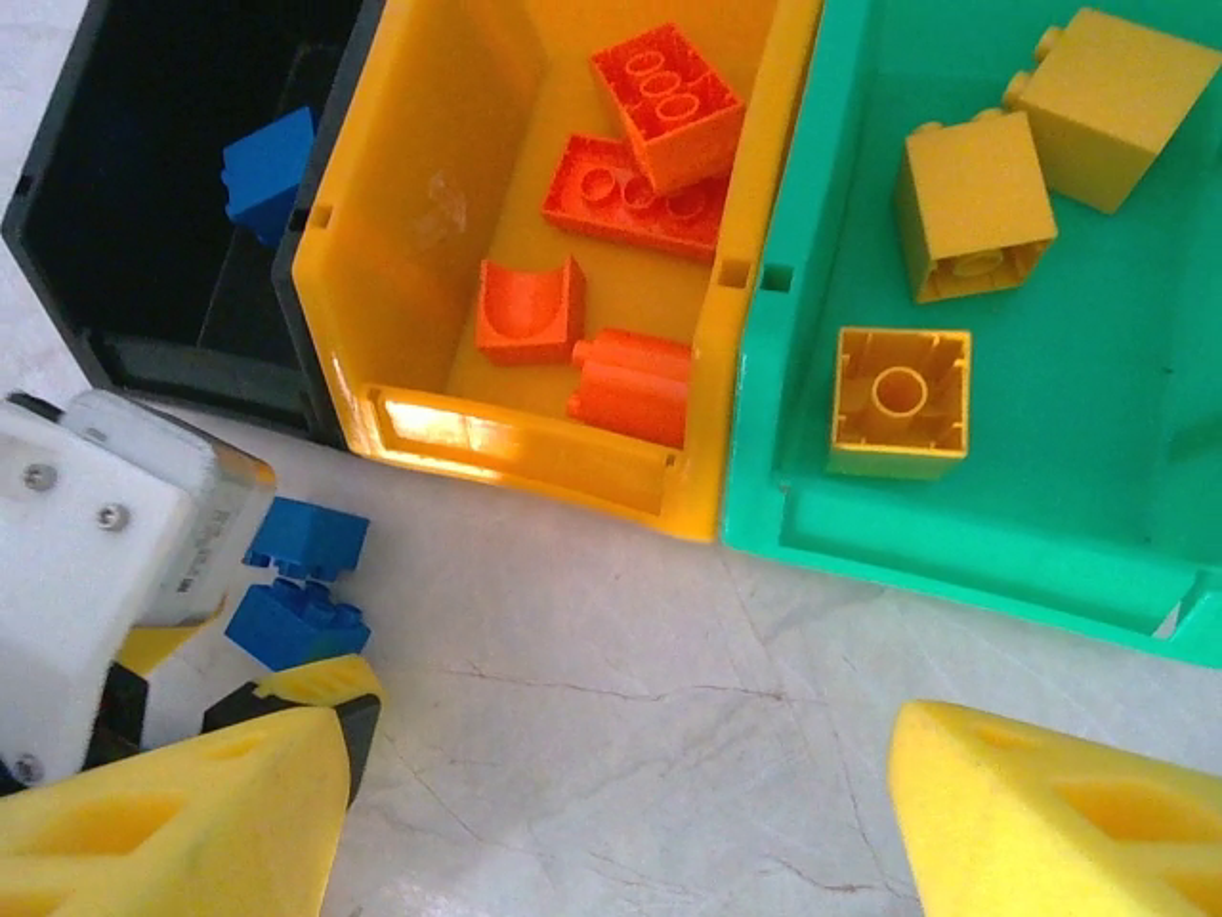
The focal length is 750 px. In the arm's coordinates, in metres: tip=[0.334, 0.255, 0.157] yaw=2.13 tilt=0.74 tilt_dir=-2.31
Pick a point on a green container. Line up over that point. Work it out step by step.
Green container: at (917, 535)
Going straight down, the gripper lands at: (728, 689)
Gap right in the picture ≈ 0.052 m
Gap up in the picture ≈ 0.038 m
Picture right, in the arm's axes = (cos(yaw), sin(yaw)) = (cos(2.13), sin(2.13)) = (-0.531, 0.848)
Picture up, in the arm's axes = (-sin(yaw), cos(yaw)) = (-0.848, -0.531)
Move = gap right × picture right + gap up × picture up = 0.052 × (-0.531, 0.848) + 0.038 × (-0.848, -0.531) = (-0.060, 0.024) m
Target = tip + move = (0.334, 0.255) + (-0.060, 0.024) = (0.274, 0.279) m
Length of the move = √((-0.060)² + 0.024²) = 0.065 m
Lined up to begin with (within 0.02 m)? 0.065 ≥ 0.02, so no
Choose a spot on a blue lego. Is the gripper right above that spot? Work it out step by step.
Blue lego: at (268, 172)
Going straight down, the gripper lands at: (728, 689)
Gap right in the picture ≈ -0.151 m
Gap up in the picture ≈ 0.182 m
Picture right, in the arm's axes = (cos(yaw), sin(yaw)) = (cos(2.13), sin(2.13)) = (-0.531, 0.848)
Picture up, in the arm's axes = (-sin(yaw), cos(yaw)) = (-0.848, -0.531)
Move = gap right × picture right + gap up × picture up = -0.151 × (-0.531, 0.848) + 0.182 × (-0.848, -0.531) = (-0.074, -0.225) m
Target = tip + move = (0.334, 0.255) + (-0.074, -0.225) = (0.260, 0.030) m
Length of the move = √((-0.074)² + (-0.225)²) = 0.237 m
Lined up (within 0.02 m)? 0.237 ≥ 0.02, so no
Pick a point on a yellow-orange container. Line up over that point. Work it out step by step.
Yellow-orange container: at (554, 459)
Going straight down, the gripper lands at: (728, 689)
Gap right in the picture ≈ -0.041 m
Gap up in the picture ≈ 0.065 m
Picture right, in the arm's axes = (cos(yaw), sin(yaw)) = (cos(2.13), sin(2.13)) = (-0.531, 0.848)
Picture up, in the arm's axes = (-sin(yaw), cos(yaw)) = (-0.848, -0.531)
Move = gap right × picture right + gap up × picture up = -0.041 × (-0.531, 0.848) + 0.065 × (-0.848, -0.531) = (-0.033, -0.069) m
Target = tip + move = (0.334, 0.255) + (-0.033, -0.069) = (0.301, 0.186) m
Length of the move = √((-0.033)² + (-0.069)²) = 0.076 m
Lined up to begin with (within 0.02 m)? 0.076 ≥ 0.02, so no
